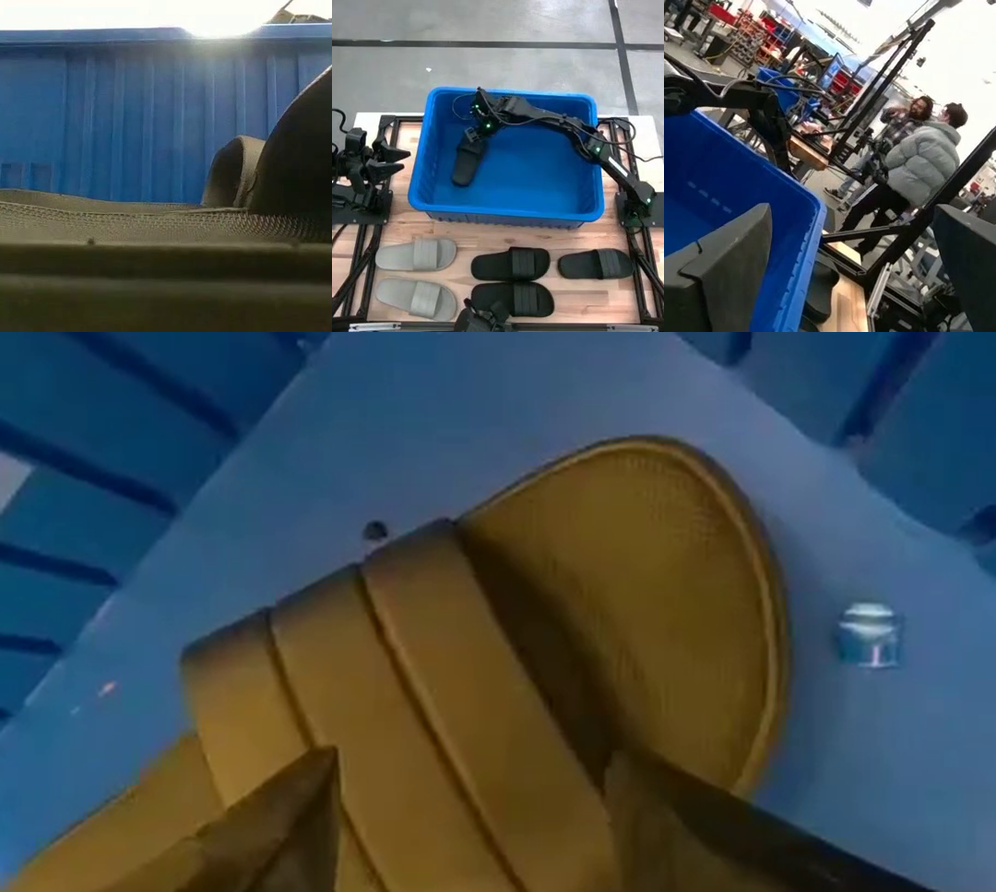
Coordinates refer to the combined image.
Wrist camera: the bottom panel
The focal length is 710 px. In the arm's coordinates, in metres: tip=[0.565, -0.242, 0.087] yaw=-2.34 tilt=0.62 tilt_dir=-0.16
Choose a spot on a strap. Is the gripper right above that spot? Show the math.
Strap: pixel (424, 764)
Going straight down, the gripper lands at: (531, 773)
Gap right in the picture ≈ -0.020 m
Gap up in the picture ≈ 0.002 m
Picture right, in the arm's axes = (cos(yaw), sin(yaw)) = (cos(-2.34), sin(-2.34)) = (-0.696, -0.718)
Picture up, in the arm's axes = (-sin(yaw), cos(yaw)) = (0.718, -0.696)
Move = gap right × picture right + gap up × picture up = -0.020 × (-0.696, -0.718) + 0.002 × (0.718, -0.696) = (0.015, 0.013) m
Goal = tip + move = (0.565, -0.242) + (0.015, 0.013) = (0.580, -0.229) m
Length of the move = √(0.015² + 0.013²) = 0.01985 m
Lined up (within 0.02 m)? 0.01985 < 0.02, so yes
